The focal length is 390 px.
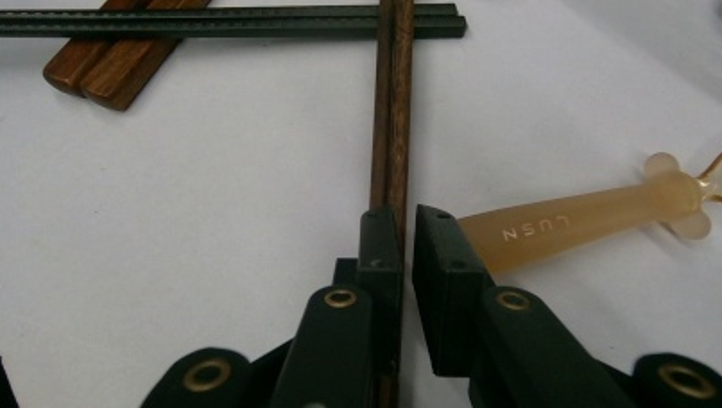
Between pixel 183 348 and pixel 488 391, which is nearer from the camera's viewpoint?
pixel 488 391

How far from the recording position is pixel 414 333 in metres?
0.103

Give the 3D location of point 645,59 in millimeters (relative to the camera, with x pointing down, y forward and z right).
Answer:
(-52, 138, 102)

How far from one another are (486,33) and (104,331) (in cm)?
16.6

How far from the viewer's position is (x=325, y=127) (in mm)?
139

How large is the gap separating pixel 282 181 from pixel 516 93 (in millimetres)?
88

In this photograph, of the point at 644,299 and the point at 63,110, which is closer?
the point at 644,299

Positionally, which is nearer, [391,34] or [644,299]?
[644,299]

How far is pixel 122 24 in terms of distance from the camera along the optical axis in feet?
0.477

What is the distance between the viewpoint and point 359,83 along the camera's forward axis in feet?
0.474

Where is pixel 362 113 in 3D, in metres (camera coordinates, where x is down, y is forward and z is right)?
(-0.032, 0.140, 0.001)

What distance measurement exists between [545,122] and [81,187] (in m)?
0.164

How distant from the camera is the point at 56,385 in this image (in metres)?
0.114

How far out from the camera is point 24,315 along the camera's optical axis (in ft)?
0.400

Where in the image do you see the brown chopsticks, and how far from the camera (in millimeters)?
[391,108], 118 millimeters

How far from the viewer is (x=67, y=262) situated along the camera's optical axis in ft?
0.419

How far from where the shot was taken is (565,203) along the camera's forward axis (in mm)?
110

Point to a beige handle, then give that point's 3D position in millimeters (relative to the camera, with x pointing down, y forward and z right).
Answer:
(567, 228), at (7, 107, 57)

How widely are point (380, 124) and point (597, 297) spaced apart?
0.082 m
